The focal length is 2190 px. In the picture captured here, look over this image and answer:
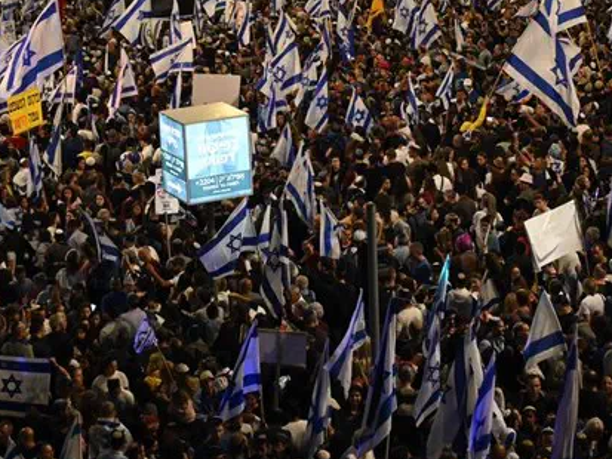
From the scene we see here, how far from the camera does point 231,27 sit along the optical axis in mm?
35106

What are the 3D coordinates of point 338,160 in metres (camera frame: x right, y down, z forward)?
(0.37, -0.78, 24.79)

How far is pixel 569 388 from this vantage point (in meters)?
12.7

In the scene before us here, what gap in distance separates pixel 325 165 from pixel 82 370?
8.05 m

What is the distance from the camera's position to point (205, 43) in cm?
3418

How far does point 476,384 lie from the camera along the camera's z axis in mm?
16021

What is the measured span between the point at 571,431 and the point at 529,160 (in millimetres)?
11170

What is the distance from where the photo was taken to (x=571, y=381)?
12741 mm

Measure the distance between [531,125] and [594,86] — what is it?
2372 millimetres

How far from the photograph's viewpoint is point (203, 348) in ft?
58.7

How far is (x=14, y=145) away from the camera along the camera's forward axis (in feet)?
86.3

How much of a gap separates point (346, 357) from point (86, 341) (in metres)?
2.62

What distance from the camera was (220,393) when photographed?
16966 mm

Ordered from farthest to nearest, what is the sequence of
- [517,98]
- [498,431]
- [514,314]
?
[517,98], [514,314], [498,431]

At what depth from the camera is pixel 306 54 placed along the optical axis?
32.4m

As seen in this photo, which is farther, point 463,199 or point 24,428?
point 463,199

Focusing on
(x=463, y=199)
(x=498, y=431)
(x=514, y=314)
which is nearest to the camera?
(x=498, y=431)

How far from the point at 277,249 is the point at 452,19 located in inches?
526

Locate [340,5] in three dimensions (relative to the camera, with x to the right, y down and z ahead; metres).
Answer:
(0.55, -3.64, 35.51)

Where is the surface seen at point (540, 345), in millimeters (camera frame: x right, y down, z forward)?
(1824, 907, 17015)

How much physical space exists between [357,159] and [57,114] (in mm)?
4175

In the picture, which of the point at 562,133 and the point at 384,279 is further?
the point at 562,133

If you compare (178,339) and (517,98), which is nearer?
(178,339)
